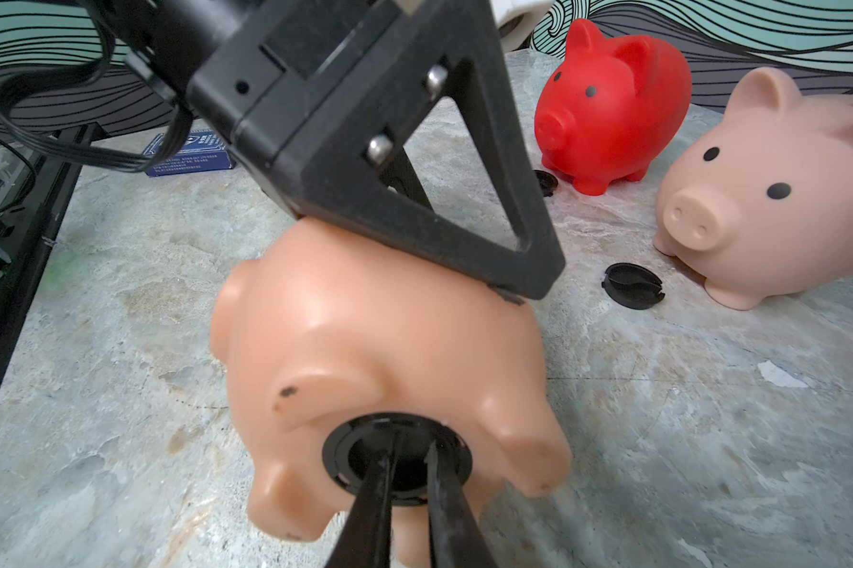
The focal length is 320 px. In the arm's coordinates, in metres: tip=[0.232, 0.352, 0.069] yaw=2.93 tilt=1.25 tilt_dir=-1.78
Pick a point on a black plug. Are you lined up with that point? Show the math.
Black plug: pixel (339, 458)
Spot straight below the gripper: (404, 467)
Error right in the picture ≈ -0.017 m
Error up in the picture ≈ -0.001 m
Picture right, in the arm's axes = (cos(yaw), sin(yaw)) = (cos(2.93), sin(2.93)) = (-0.978, 0.210)
Picture up, in the arm's axes = (-sin(yaw), cos(yaw)) = (-0.210, -0.978)
Move = error right × picture right + error up × picture up = -0.017 × (-0.978, 0.210) + (-0.001) × (-0.210, -0.978) = (0.017, -0.003) m
New position = tip + move = (0.232, 0.352) + (0.017, -0.003) = (0.249, 0.349) m
Length of the move = √(0.017² + (-0.003)²) = 0.017 m
Lined up (within 0.02 m)? 0.017 < 0.02, so yes
